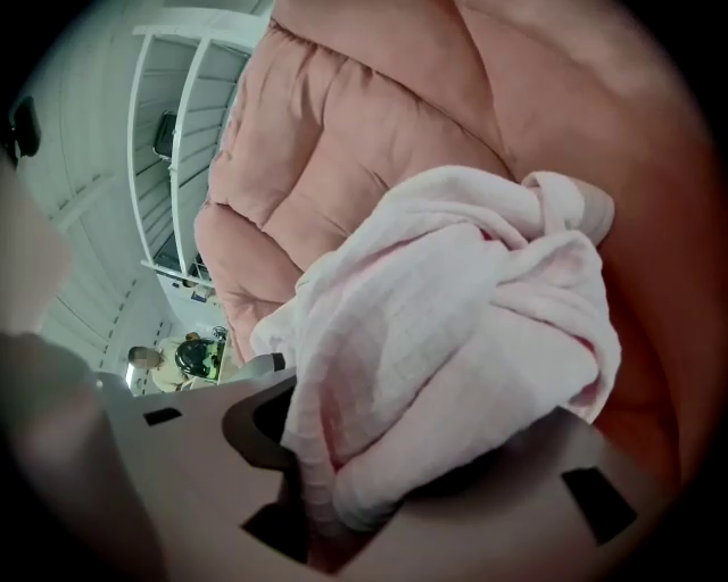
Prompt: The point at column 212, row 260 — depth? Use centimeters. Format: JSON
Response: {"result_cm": 29.9}

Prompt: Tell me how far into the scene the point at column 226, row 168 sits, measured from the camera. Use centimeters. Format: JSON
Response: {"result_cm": 22.9}

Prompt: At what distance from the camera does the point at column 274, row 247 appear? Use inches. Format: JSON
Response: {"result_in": 12.6}

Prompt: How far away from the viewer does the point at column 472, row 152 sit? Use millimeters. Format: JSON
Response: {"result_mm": 129}

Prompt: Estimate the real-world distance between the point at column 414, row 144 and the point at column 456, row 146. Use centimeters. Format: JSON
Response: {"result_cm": 4.5}

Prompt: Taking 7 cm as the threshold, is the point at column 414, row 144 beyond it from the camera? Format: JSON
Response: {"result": true}

